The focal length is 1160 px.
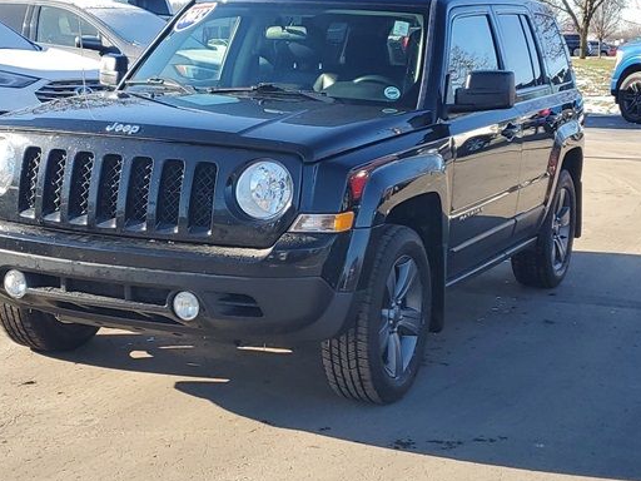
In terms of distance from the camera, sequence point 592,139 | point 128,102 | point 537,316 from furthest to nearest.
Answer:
1. point 592,139
2. point 537,316
3. point 128,102

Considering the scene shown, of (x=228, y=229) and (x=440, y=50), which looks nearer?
(x=228, y=229)

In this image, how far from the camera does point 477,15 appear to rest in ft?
21.7

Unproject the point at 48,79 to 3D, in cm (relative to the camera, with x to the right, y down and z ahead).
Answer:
(-250, -148, 1063)

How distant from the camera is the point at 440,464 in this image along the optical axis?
467 centimetres

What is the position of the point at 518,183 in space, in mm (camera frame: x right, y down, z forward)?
(1183, -340, 6961)

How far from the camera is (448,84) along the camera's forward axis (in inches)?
234

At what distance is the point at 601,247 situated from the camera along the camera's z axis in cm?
955

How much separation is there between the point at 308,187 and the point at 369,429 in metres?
1.11

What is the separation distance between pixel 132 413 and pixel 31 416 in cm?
43

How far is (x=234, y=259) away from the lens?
459 cm

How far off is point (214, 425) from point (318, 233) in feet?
3.22

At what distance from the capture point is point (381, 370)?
16.8 ft

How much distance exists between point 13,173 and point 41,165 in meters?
0.19

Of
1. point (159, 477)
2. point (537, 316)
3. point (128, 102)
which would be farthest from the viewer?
point (537, 316)

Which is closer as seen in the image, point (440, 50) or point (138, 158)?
point (138, 158)

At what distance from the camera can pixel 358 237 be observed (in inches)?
189

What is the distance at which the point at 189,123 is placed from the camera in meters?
4.91

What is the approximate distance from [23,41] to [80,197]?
25.6 feet

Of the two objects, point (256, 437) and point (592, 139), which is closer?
point (256, 437)

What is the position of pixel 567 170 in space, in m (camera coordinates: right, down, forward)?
(1.75, -0.49, 8.27)

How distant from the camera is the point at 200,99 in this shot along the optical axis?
18.3 feet

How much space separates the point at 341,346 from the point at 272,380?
0.70 meters
